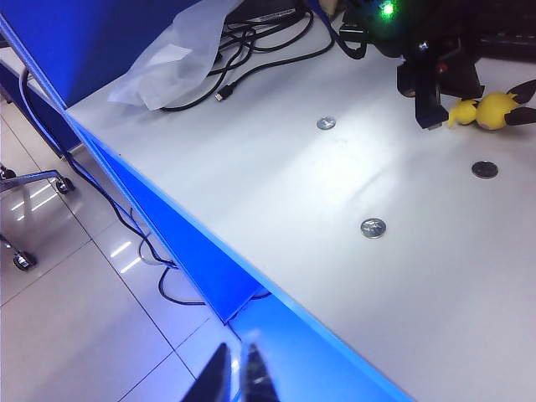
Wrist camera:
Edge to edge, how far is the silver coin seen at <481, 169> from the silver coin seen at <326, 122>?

13.3 centimeters

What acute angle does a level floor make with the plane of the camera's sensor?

43 deg

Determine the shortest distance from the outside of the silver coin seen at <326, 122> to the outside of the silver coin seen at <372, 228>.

12.2 centimeters

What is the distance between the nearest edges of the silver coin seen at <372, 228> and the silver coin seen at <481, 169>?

8.5 centimeters

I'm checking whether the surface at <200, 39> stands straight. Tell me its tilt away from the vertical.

57 deg

